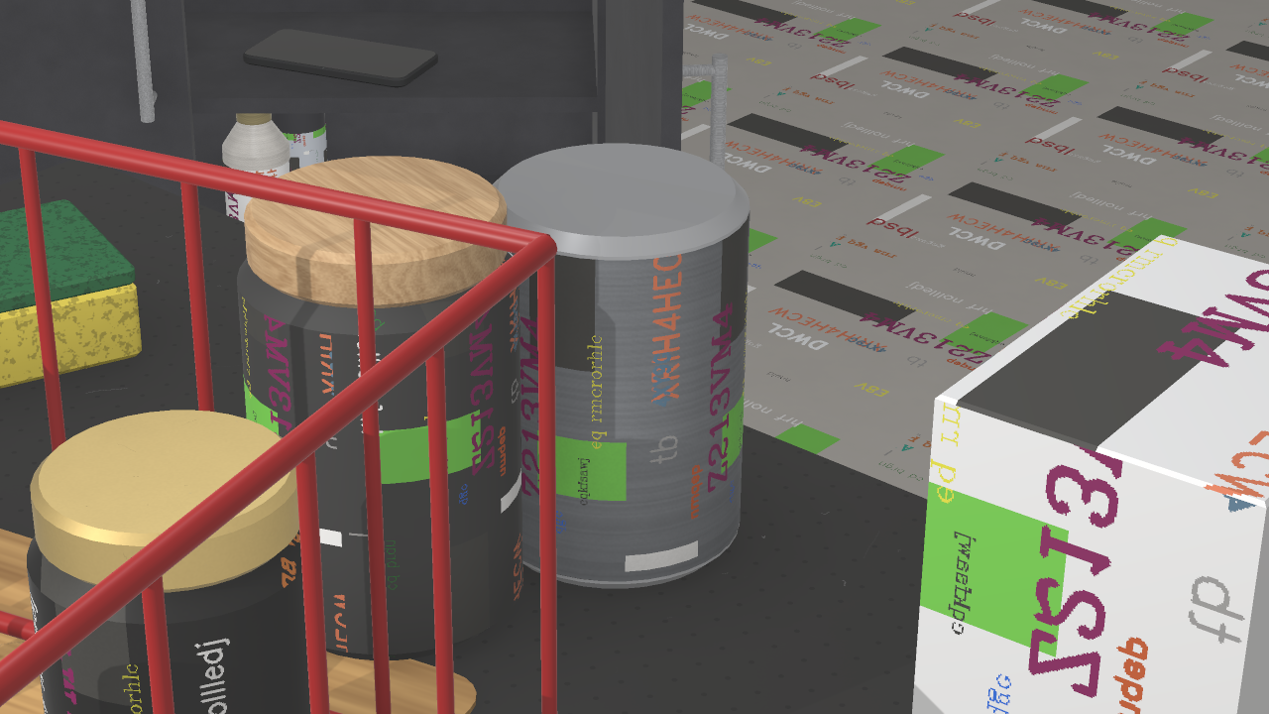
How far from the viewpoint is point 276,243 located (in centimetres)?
62.4

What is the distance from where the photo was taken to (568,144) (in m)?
2.283

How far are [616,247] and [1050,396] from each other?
0.207 meters

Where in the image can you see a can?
(635, 359)

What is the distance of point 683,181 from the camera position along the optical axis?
0.693 metres

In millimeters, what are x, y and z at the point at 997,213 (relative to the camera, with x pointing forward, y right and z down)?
(2652, 388, -153)

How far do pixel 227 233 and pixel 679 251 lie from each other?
1.025 ft

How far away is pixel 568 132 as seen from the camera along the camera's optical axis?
2277 millimetres

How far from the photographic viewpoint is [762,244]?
257.6 cm

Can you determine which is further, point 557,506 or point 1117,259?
point 1117,259

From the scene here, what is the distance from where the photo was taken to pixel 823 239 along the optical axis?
2588 mm

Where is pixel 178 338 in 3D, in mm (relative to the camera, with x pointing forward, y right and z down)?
(849, -156, -6)

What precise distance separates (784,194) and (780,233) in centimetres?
10.3

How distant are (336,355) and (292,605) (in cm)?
9.1

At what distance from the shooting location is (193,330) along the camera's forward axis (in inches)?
23.76

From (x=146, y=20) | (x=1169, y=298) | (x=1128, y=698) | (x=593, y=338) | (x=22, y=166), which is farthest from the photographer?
(x=146, y=20)

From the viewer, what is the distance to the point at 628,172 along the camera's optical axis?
69.9cm

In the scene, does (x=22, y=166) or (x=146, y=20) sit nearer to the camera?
(x=22, y=166)
